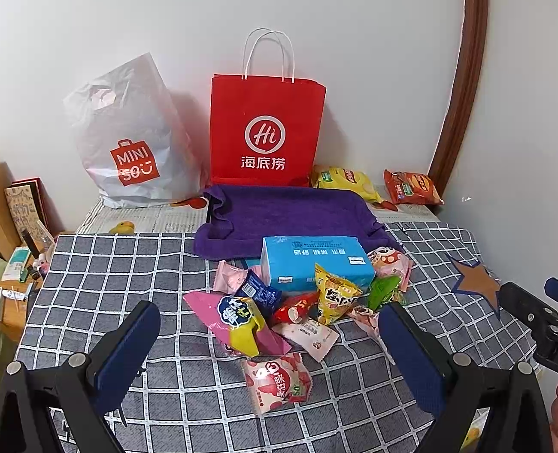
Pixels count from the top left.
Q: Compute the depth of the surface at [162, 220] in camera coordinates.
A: 496 mm.
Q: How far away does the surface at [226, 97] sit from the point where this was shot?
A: 464 mm.
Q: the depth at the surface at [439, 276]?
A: 439 mm.
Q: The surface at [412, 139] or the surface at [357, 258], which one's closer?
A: The surface at [357, 258].
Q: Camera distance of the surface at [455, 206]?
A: 702 mm.
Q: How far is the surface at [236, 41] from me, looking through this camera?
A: 472 mm.
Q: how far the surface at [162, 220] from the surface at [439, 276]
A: 561 mm.
